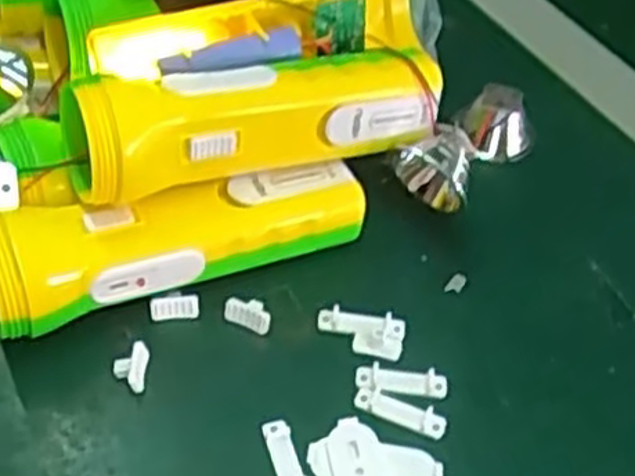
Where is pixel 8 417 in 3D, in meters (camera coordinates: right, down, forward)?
(-0.120, 0.070, 0.368)

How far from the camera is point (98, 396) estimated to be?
0.378 m

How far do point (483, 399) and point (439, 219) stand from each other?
0.094 metres

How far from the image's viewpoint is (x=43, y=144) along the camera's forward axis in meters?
0.404

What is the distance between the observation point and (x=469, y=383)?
39.5cm

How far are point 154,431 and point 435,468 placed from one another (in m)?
0.110

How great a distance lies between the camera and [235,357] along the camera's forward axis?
0.395 meters

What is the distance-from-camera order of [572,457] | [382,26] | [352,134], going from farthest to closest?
[382,26]
[352,134]
[572,457]

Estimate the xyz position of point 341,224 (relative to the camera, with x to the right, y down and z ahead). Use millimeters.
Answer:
(10, -6, 425)

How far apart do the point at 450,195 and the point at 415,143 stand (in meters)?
0.029

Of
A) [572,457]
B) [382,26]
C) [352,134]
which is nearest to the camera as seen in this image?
[572,457]

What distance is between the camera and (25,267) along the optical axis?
0.372m

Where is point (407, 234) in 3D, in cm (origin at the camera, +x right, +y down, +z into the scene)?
(4.2, -0.2, 44.4)

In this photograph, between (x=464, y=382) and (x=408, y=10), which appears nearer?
(x=464, y=382)

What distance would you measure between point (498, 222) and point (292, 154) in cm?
11.1

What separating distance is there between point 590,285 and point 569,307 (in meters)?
0.019

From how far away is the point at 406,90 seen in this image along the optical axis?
1.386ft

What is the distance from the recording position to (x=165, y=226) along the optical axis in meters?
0.387

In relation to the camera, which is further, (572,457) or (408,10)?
(408,10)

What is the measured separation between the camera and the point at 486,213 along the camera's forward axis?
45.9 centimetres

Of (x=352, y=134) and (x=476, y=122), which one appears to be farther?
(x=476, y=122)

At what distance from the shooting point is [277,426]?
0.366 m

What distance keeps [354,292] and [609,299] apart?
0.116 metres
